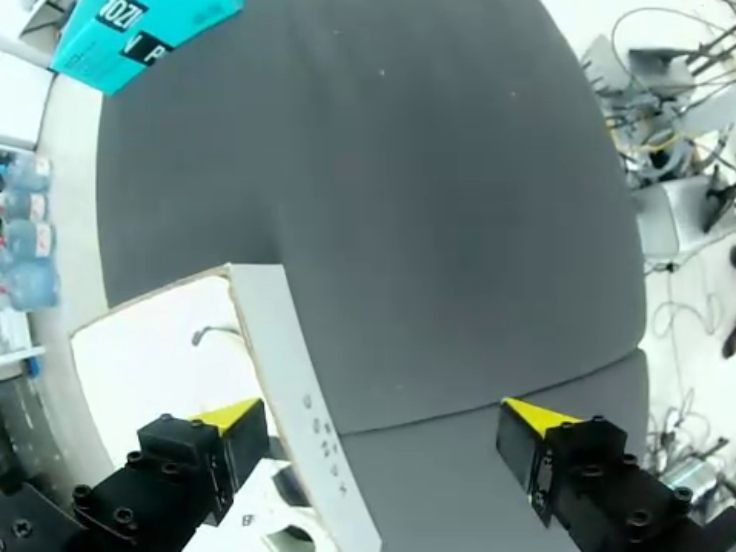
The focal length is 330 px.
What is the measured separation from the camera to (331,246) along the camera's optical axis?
1.039 ft

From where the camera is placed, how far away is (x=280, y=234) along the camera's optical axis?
324 millimetres

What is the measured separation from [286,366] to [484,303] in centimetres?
19.3

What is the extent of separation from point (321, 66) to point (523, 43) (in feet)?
0.788

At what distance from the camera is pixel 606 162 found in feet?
0.894

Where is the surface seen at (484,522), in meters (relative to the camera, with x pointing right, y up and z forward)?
(0.142, -0.309, 0.301)

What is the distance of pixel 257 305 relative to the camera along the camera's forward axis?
9.94 inches

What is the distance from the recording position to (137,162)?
0.356 m

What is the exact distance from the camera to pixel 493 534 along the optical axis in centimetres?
30.0

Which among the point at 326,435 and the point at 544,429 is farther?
the point at 326,435

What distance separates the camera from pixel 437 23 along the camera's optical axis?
0.962 feet

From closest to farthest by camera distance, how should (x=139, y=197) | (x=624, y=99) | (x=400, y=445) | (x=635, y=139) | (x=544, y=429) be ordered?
1. (x=544, y=429)
2. (x=400, y=445)
3. (x=139, y=197)
4. (x=624, y=99)
5. (x=635, y=139)

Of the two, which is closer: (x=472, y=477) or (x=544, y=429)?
(x=544, y=429)

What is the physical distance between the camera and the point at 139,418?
0.826 feet

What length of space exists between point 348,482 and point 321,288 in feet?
0.699

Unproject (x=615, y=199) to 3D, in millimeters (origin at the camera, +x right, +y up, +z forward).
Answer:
(269, 87, 273)

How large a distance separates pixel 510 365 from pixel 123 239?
0.513 metres

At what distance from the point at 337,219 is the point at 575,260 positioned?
0.246 m

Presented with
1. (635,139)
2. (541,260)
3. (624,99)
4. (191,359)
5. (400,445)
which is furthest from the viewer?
(635,139)

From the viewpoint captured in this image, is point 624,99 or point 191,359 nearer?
point 191,359

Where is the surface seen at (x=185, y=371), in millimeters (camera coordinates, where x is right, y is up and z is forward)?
(-157, -80, 238)

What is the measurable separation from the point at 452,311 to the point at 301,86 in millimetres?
294

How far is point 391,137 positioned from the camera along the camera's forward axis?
1.002 feet
